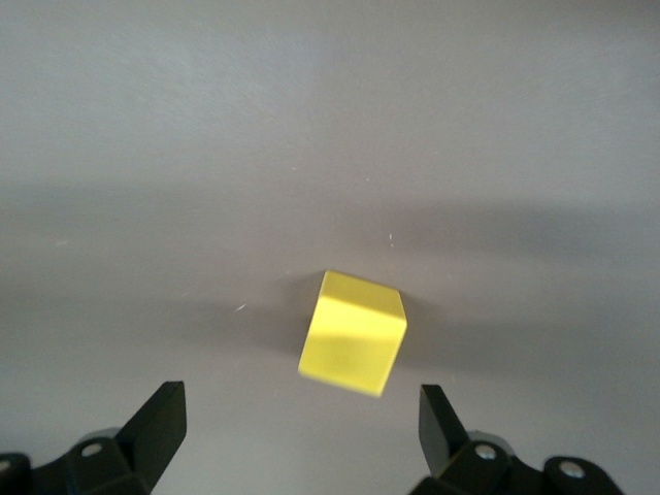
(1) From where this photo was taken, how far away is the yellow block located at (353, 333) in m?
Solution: 0.219 m
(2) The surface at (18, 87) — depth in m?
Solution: 0.245 m
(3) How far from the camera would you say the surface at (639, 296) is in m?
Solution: 0.250 m
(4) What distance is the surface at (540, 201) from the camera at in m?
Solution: 0.240 m
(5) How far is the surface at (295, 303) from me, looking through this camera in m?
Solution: 0.268 m
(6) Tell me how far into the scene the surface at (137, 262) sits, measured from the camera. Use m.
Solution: 0.269 m
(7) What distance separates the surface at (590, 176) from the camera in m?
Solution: 0.234 m
